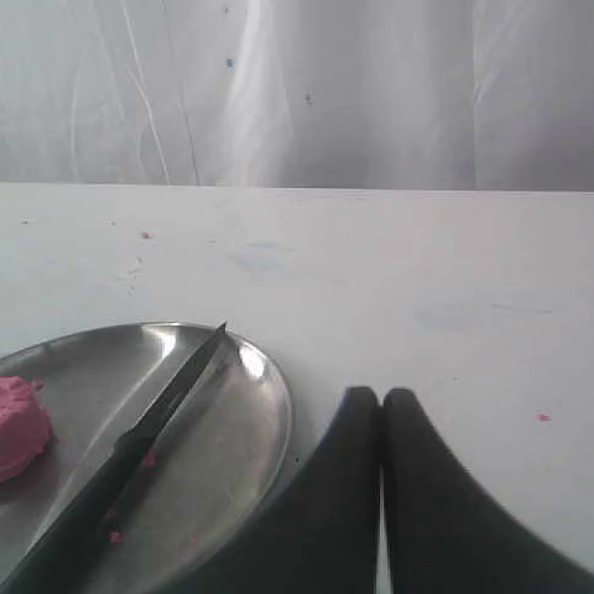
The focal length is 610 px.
Which side of centre, left or right, is the only one the blade is absent from?
A: right
B: left
Answer:
A
In a frame centered on the pink dough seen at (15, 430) with image x pointing right, is the x coordinate of the blade positive or negative?
A: negative
B: positive
Answer:
B
Which vertical edge of the picture, left or right, is nearest to the pink dough?
A: right
B: left
Answer:
B
